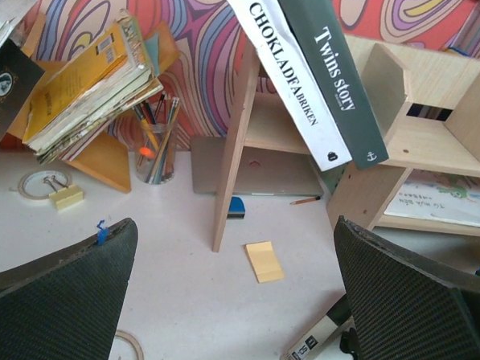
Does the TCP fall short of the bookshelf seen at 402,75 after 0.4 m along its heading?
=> no
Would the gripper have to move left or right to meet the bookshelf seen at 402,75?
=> right
